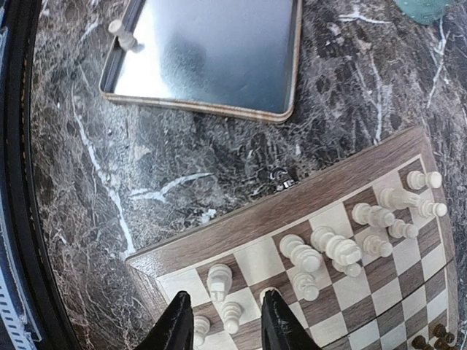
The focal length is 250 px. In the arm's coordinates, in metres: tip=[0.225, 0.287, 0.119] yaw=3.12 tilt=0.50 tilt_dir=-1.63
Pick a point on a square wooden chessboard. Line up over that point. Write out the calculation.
Square wooden chessboard: at (403, 294)
Going straight down, the gripper lands at: (225, 252)
Offset right in the image ~ 0.164 m
Offset up in the image ~ -0.056 m
Image right, in the arm's axes = (cos(yaw), sin(yaw)) = (cos(3.12), sin(3.12)) = (-1.000, 0.022)
Image up, in the arm's axes = (-sin(yaw), cos(yaw)) = (-0.022, -1.000)
Move = offset right * image right + offset up * image up = 0.164 * (-1.000, 0.022) + (-0.056) * (-0.022, -1.000) = (-0.163, 0.060) m
Goal = tip + move = (0.225, 0.287) + (-0.163, 0.060) = (0.062, 0.347) m
Length of the move = sqrt((-0.163)**2 + 0.060**2) = 0.174 m
Lined up before the move (within 0.02 m)? 0.174 >= 0.02, so no
